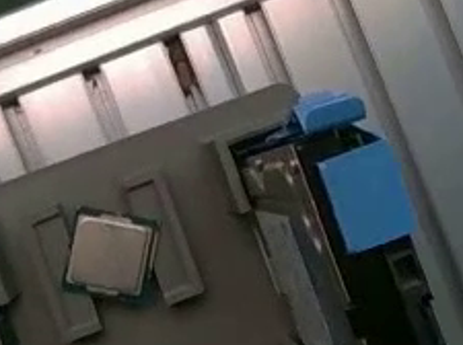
the square silver processor chip located at (112, 253) width: 3.5 cm
the square silver processor chip located at (112, 253) z-depth: 35.2 cm
